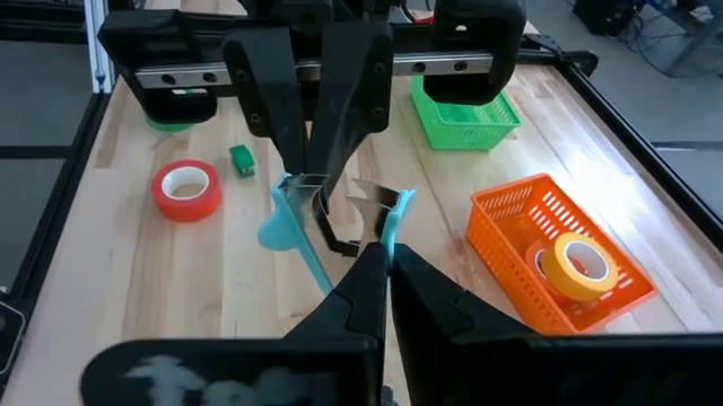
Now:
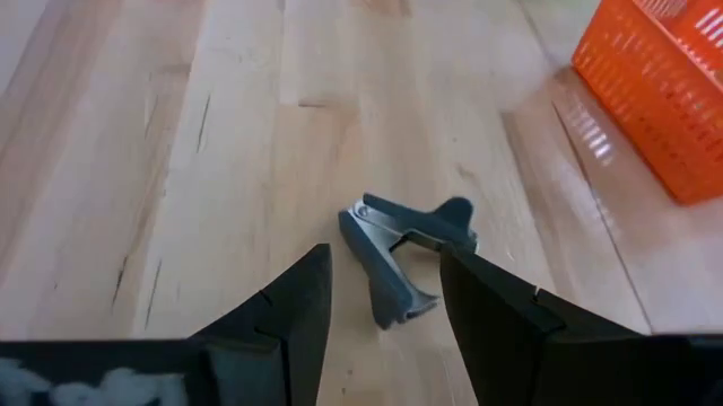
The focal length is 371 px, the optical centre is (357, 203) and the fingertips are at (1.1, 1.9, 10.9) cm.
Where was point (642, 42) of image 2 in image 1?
[496, 239]
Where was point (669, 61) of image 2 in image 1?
[510, 254]
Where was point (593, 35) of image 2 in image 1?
[473, 227]
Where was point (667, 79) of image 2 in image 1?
[512, 263]
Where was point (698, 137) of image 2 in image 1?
[534, 300]
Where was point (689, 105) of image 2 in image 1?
[526, 281]
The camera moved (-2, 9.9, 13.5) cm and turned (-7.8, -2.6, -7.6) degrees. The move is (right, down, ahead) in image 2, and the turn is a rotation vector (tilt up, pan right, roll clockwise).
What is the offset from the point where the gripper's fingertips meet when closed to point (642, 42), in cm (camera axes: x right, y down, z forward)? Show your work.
Same point in image 1: (496, 239)
Lens distortion: small
With the camera's turn undone = (496, 239) rotated by (7.8, 2.6, 7.6) degrees = (512, 208)
Parallax in y = 208 - 42 = 166 px
Pixels from centre = 208 - 203 = 5 px
Depth = (focal length * move down - pixels from centre * move ahead) / parallax = (371 * 9.9 - 5 * 13.5) / 166 = (3672.9 - 67.5) / 166 = 3605.4 / 166 = 21.7 cm
Right of the camera: about 16.9 cm
Down from the camera: about -9.6 cm
From the fingertips = (right, down, depth) - fingertips = (16.9, -9.6, 21.7) - (1.1, 1.9, 10.9) = (15.8, -11.5, 10.8) cm
Would closing now pinch that exact spot? no
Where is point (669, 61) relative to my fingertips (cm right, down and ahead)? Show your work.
Same point in image 1: (510, 254)
Lens distortion: small
With the camera's turn undone = (510, 254) rotated by (7.8, 2.6, 7.6) degrees = (523, 225)
Parallax in y = 225 - 61 = 164 px
Pixels from centre = 225 - 203 = 22 px
Depth = (focal length * move down - pixels from centre * move ahead) / parallax = (371 * 9.9 - 22 * 13.5) / 164 = (3672.9 - 297) / 164 = 3375.9 / 164 = 20.6 cm
Right of the camera: about 17.6 cm
Down from the camera: about -8.0 cm
From the fingertips = (right, down, depth) - fingertips = (17.6, -8.0, 20.6) - (1.1, 1.9, 10.9) = (16.5, -9.9, 9.7) cm
Would closing now pinch that exact spot? no
